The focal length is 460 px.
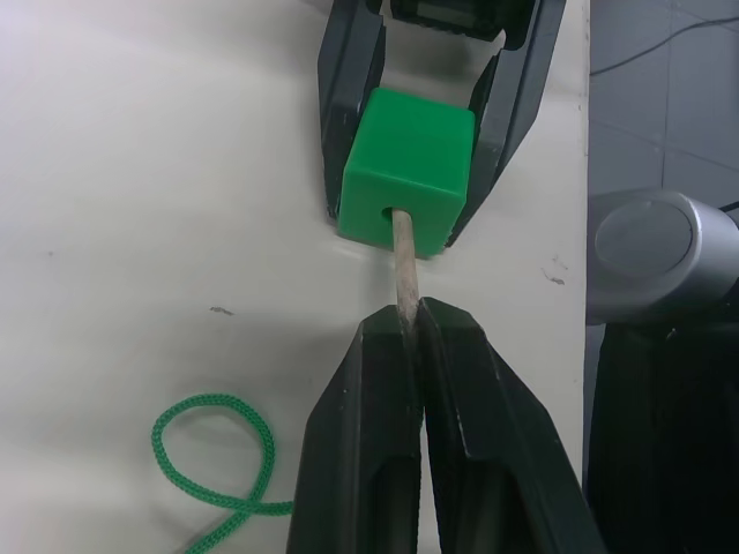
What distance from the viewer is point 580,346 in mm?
131

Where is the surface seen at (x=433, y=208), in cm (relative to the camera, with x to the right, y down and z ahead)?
(1.5, -1.7, 11.2)

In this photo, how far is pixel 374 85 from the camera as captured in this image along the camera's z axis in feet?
0.407

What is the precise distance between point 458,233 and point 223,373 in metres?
0.075

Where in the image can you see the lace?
[216,458]

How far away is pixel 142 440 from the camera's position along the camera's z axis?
0.106 m

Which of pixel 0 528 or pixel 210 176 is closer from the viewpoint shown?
pixel 0 528

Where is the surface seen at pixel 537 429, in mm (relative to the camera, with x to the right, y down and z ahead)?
(23, 21, 63)

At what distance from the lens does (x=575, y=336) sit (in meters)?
0.132

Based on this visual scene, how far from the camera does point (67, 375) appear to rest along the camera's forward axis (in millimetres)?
109

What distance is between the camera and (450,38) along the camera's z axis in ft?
0.539

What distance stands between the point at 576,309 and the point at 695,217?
8.11 inches

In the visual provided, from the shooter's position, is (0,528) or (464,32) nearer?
(0,528)

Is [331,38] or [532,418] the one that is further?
[331,38]

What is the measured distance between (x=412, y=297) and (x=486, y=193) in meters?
0.040

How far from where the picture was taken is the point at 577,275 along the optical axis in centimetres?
13.9

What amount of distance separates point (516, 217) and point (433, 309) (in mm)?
70

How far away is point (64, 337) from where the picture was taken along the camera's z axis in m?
0.112

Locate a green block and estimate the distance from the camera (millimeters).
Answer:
(409, 171), 108 millimeters
